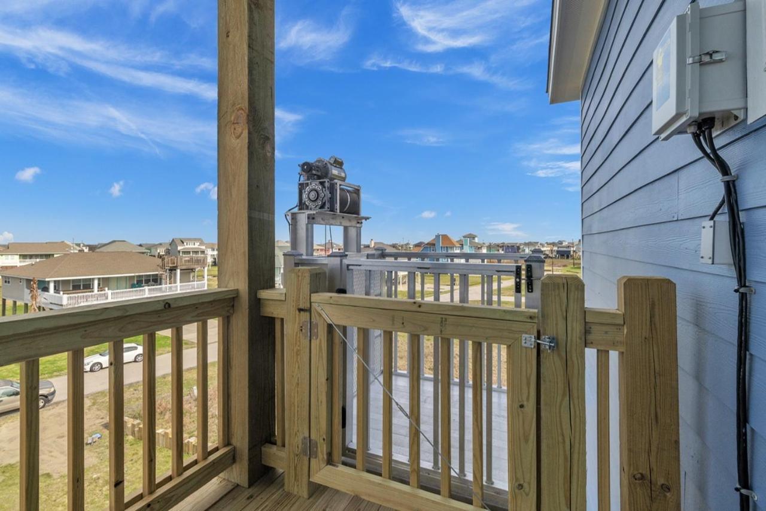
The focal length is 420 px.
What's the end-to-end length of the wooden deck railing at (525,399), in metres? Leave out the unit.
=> 1.55
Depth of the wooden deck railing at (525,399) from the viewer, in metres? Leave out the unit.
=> 1.61
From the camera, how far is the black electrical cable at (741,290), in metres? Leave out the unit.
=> 1.24
